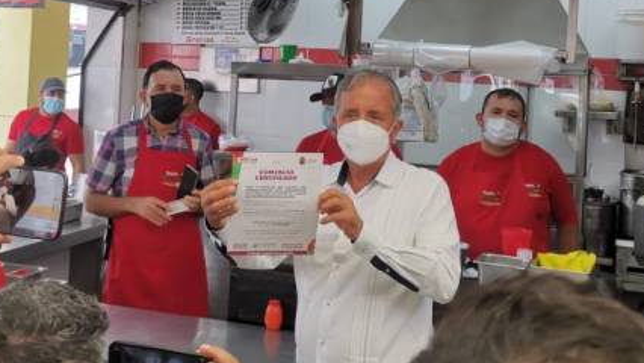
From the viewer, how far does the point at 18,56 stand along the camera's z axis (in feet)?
24.1

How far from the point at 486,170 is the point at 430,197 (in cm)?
221

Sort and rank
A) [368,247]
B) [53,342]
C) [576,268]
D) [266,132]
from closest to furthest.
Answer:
[53,342]
[368,247]
[576,268]
[266,132]

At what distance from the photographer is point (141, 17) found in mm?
7141

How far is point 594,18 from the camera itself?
6.14 metres

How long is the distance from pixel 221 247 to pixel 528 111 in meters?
4.14

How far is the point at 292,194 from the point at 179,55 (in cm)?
500

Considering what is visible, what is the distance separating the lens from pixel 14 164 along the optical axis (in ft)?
3.62

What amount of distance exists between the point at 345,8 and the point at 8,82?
159 inches

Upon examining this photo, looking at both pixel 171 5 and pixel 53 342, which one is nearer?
pixel 53 342

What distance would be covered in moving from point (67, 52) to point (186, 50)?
49.8 inches

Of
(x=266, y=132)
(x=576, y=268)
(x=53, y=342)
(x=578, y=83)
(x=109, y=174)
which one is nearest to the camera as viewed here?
(x=53, y=342)

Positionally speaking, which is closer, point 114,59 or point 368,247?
point 368,247

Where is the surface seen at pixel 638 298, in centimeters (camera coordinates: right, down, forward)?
(174, 64, 466)

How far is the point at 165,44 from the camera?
7.11 meters

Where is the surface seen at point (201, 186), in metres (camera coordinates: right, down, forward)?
(-0.54, 0.02, 3.80)

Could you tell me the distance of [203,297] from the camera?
13.1 feet

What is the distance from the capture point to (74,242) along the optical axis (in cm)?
525

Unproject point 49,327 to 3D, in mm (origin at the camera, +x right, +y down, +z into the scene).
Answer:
(-386, 206, 1206)

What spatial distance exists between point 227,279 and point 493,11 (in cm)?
208

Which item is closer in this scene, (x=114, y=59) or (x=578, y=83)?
(x=578, y=83)

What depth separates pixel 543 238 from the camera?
466cm

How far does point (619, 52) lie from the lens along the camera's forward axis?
5942 millimetres
